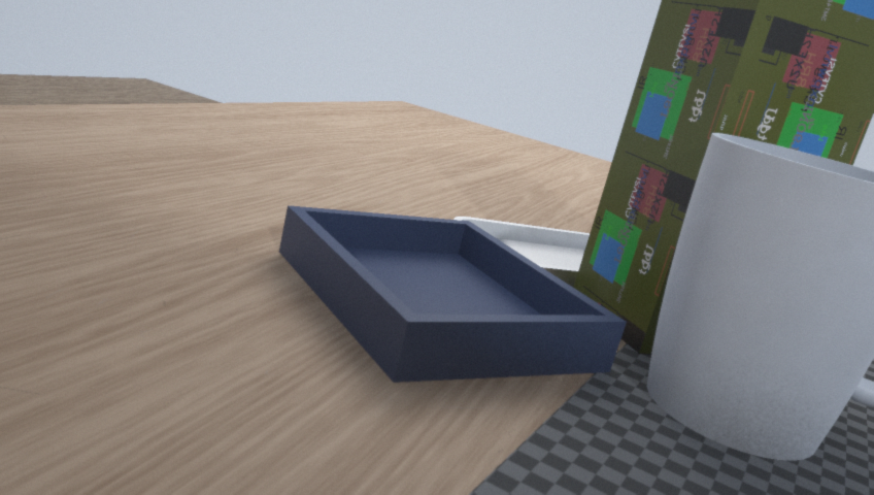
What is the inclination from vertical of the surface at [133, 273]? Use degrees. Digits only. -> 90
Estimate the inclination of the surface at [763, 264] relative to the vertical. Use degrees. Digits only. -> 2
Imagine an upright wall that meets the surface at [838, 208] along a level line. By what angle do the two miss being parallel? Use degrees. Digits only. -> 0
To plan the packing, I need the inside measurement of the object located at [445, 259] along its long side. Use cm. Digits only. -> 12
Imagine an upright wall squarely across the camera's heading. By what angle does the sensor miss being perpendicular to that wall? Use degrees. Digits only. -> 74
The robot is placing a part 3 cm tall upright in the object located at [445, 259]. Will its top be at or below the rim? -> no
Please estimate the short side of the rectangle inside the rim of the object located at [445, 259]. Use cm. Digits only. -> 9
